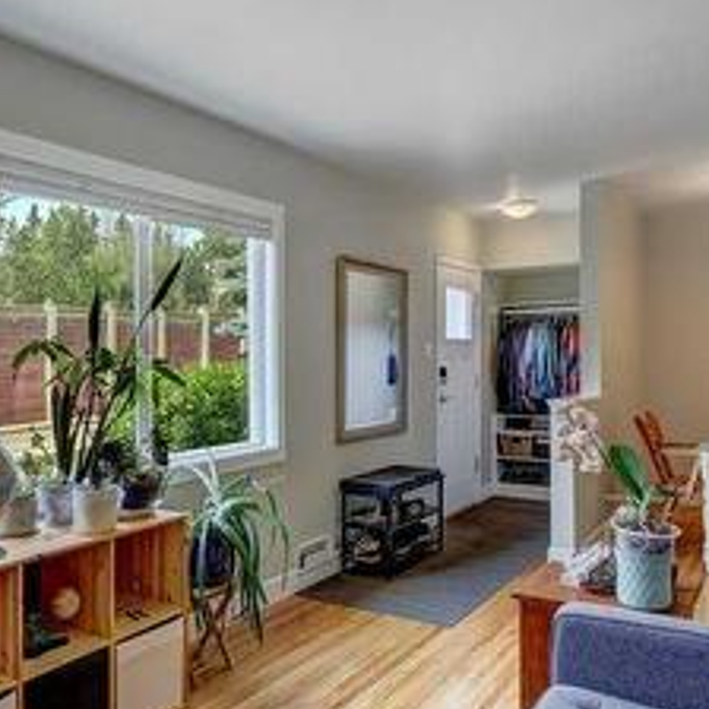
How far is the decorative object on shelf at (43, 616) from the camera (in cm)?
243.5
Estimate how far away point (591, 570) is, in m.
2.301
